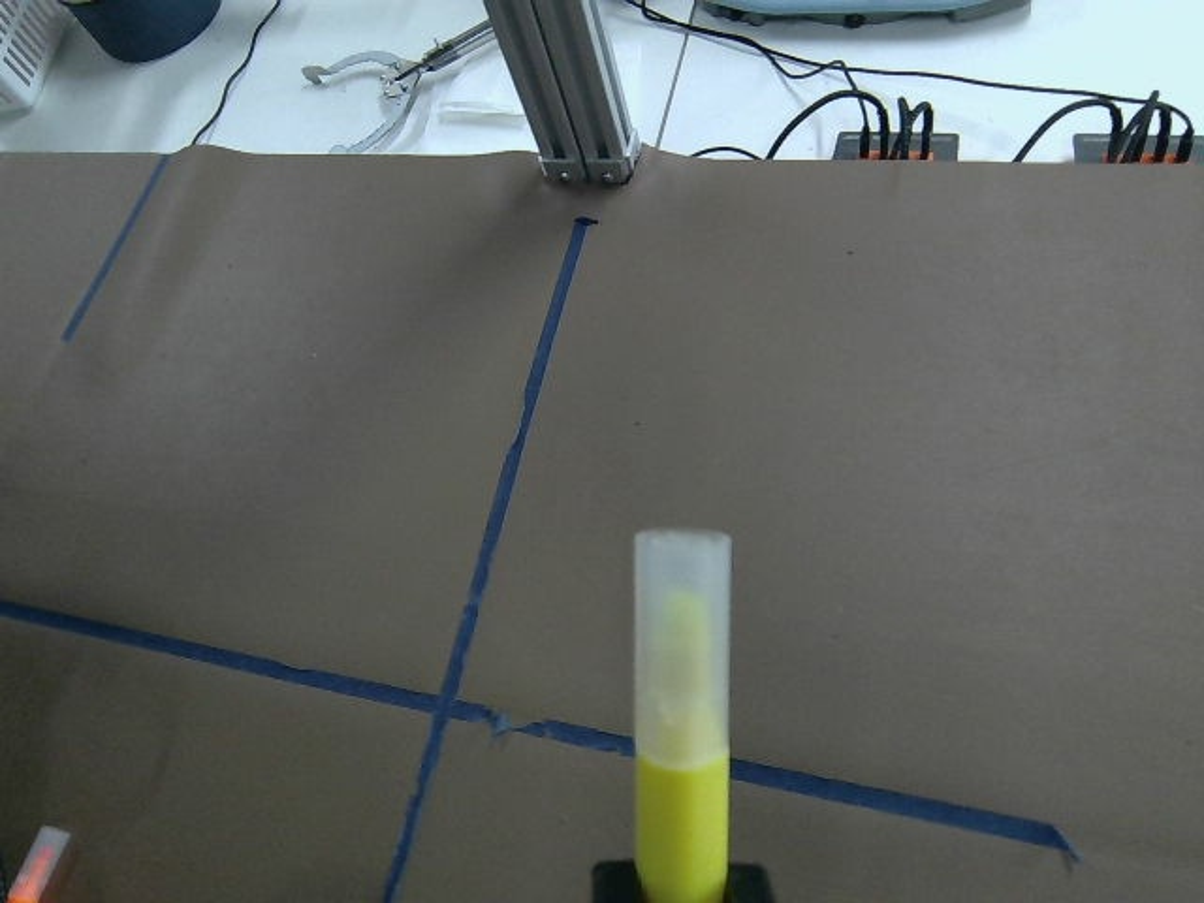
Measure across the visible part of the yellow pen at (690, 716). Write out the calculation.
Physical size ≈ 1.4 cm
Edges: (637, 716), (727, 717)
Size in the image = √((727 - 637)² + (717 - 716)²) = 90 px
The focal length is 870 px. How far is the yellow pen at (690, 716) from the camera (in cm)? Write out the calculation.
Distance from the camera = focal length × physical size / size in the image = 870 × 1.4 / 90 = 13.5 cm
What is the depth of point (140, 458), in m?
0.609
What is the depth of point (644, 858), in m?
0.141
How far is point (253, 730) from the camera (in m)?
0.500
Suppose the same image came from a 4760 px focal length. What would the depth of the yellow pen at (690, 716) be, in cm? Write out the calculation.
Distance from the camera = focal length × physical size / size in the image = 4760 × 1.4 / 90 = 74.0 cm
